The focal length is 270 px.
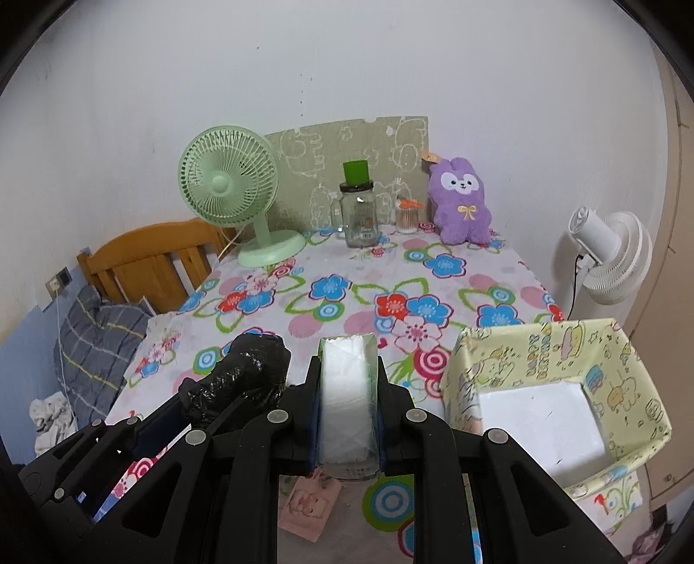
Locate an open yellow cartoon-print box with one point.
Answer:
[560,378]

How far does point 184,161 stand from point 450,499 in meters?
0.597

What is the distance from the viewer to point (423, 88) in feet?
1.562

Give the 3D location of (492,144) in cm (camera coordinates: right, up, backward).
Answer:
(38.3, 39.6, -52.9)

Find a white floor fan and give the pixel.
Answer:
[607,256]

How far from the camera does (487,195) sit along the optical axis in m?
0.613

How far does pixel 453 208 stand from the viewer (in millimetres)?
524

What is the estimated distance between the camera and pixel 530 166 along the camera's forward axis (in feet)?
1.766

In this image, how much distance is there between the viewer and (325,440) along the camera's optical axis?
81mm

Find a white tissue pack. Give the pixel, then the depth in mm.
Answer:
(347, 391), 92 mm

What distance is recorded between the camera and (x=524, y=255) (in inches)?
27.40

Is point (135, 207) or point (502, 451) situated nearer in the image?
point (502, 451)

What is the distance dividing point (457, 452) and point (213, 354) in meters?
0.388

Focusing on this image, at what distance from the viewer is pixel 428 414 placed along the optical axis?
7.8 centimetres

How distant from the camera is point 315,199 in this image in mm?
678

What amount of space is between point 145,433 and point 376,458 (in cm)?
10.3

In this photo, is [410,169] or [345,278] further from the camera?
[410,169]

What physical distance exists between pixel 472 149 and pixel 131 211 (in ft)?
3.676

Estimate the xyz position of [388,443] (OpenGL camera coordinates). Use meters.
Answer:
(0.013, -0.043, -0.071)

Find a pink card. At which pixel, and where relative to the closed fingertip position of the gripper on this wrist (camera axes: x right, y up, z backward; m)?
[310,506], offset (-0.031, -0.146, -0.051)

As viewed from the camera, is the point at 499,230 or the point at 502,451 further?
the point at 499,230
